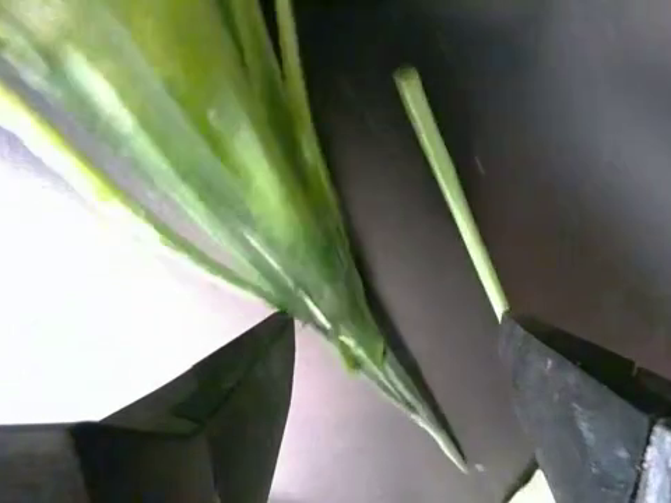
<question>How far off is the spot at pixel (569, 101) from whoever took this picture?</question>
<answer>0.089 meters</answer>
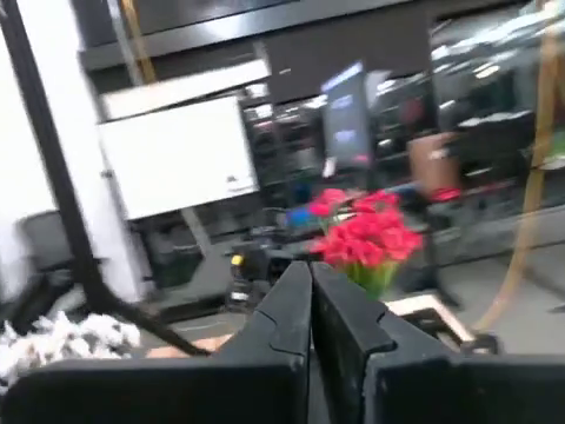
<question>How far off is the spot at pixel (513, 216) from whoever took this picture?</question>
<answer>3.330 meters</answer>
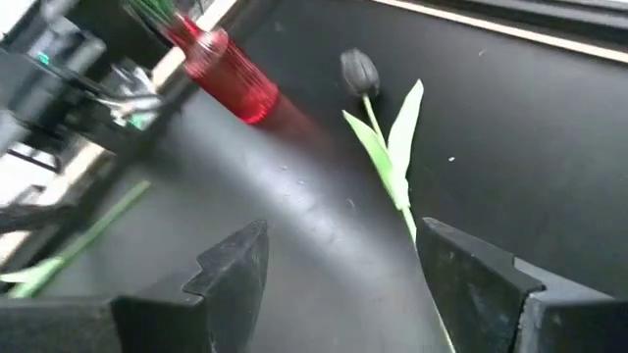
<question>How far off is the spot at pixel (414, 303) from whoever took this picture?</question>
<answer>0.199 meters</answer>
